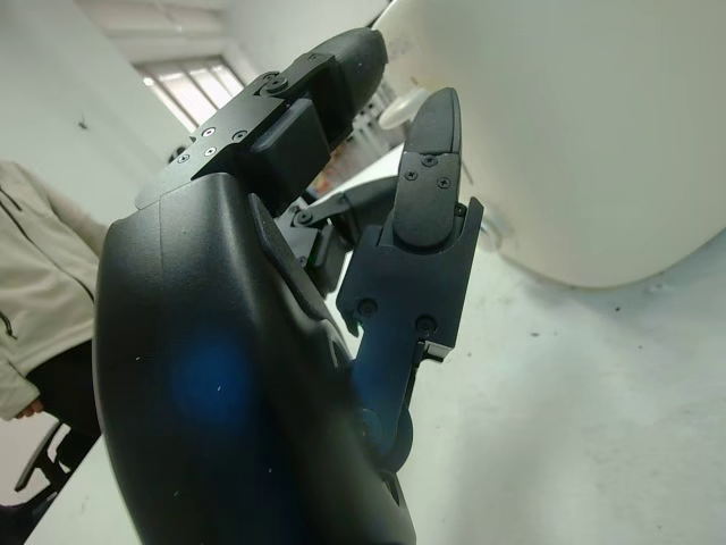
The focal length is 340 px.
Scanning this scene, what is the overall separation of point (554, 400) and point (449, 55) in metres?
0.15

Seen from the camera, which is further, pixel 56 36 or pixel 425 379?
pixel 56 36

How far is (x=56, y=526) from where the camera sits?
345mm

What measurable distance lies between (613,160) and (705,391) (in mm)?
87

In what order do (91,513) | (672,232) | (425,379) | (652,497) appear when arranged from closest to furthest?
1. (652,497)
2. (672,232)
3. (425,379)
4. (91,513)

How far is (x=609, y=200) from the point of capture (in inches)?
5.41

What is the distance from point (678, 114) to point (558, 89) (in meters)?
0.04

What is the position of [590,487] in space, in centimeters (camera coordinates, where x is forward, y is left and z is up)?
(11.3, -8.1, -7.7)

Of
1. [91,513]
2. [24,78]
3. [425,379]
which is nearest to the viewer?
[425,379]

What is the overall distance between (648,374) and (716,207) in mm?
74

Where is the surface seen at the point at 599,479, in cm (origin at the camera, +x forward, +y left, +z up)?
(11.3, -8.4, -7.4)

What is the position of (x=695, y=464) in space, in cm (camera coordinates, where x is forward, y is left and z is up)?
(9.9, -10.6, -6.2)

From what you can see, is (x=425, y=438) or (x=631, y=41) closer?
(x=631, y=41)

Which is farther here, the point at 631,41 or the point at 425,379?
the point at 425,379

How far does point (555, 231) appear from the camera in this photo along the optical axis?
0.507 feet

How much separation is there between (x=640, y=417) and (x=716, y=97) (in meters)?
0.12

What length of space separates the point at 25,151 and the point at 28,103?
30.1cm

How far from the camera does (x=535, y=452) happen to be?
0.13m

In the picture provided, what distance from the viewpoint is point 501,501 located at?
128 millimetres

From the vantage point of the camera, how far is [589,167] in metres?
0.13

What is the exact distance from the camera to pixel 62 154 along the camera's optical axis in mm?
1923

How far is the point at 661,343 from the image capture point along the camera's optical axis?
0.429ft

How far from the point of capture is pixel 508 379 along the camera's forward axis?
163 millimetres
